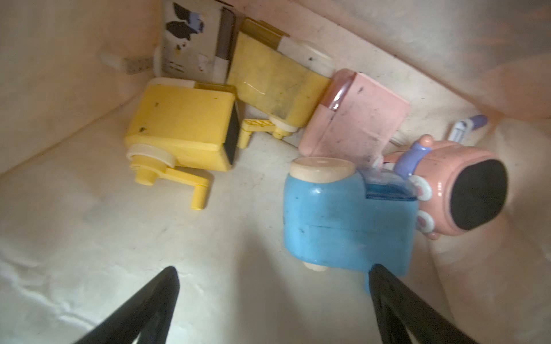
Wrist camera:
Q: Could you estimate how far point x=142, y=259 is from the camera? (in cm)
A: 14.0 centimetres.
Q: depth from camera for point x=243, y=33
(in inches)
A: 6.3 inches.
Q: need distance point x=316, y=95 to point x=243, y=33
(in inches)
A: 3.0 inches.
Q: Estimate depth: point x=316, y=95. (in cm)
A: 17.1 centimetres.
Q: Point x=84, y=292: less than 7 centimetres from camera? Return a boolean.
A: False
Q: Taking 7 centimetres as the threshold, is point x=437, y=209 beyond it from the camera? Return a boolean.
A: True
